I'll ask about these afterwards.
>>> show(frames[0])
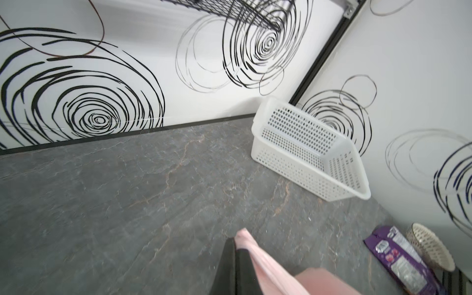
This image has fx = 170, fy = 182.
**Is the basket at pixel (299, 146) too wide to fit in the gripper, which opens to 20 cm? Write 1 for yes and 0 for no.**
1

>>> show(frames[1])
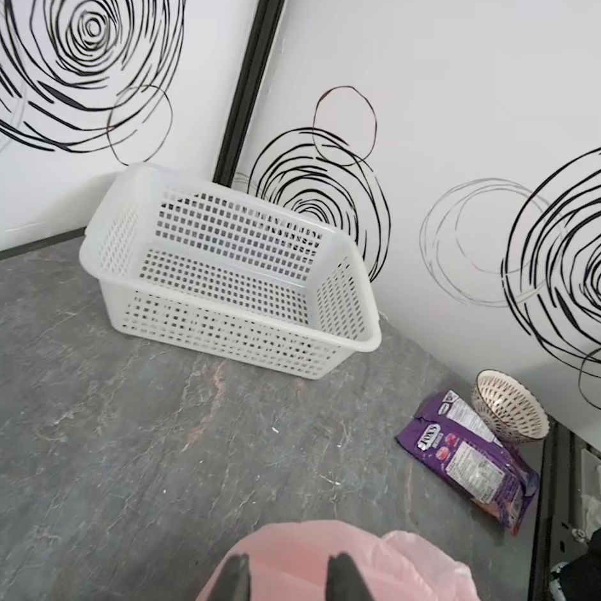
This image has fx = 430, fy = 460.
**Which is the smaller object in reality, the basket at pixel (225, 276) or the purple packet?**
purple packet

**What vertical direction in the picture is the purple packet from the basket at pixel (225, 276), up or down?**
down

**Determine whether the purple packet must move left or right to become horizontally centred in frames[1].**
left

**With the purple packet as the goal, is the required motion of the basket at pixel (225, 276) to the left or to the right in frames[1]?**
right

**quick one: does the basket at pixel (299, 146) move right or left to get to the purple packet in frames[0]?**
right

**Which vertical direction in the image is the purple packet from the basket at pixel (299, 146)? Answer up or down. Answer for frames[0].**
down

